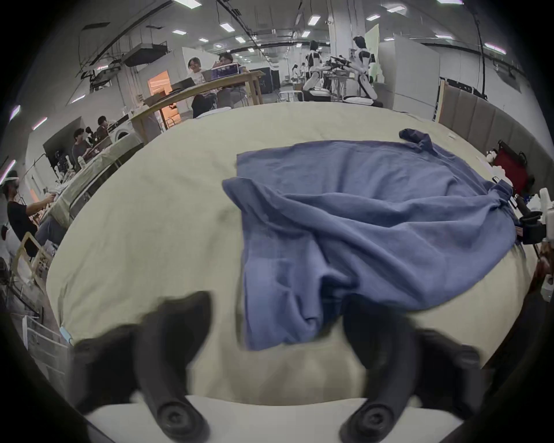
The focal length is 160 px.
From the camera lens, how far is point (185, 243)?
169 mm

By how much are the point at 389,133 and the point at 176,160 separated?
602mm

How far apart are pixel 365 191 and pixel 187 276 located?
0.232 metres

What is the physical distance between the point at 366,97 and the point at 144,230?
3344mm

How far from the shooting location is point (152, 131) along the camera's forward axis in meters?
1.662

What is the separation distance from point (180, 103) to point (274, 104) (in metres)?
6.634

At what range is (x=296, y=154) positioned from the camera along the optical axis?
279mm

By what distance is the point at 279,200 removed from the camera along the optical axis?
0.496 ft

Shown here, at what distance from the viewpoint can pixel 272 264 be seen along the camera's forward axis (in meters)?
0.125

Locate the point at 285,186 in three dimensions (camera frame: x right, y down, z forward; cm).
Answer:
(1.1, -4.7, 21.5)

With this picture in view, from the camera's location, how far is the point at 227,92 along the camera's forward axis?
1755 mm

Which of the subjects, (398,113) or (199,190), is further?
(398,113)

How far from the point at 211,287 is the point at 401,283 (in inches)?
6.39

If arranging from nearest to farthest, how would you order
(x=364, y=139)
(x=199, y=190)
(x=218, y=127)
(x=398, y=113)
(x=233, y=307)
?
(x=233, y=307)
(x=199, y=190)
(x=364, y=139)
(x=218, y=127)
(x=398, y=113)

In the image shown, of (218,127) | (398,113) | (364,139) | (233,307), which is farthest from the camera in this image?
(398,113)

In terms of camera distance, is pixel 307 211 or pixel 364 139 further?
pixel 364 139

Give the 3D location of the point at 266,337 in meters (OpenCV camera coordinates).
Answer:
(-0.008, 0.081, 0.097)

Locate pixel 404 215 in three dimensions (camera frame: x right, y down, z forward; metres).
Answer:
(0.139, -0.007, 0.146)

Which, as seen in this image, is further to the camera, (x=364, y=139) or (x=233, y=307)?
(x=364, y=139)

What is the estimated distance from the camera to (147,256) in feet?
0.522

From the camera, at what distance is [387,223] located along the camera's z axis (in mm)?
147

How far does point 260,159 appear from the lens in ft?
0.908

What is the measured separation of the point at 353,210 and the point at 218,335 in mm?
174
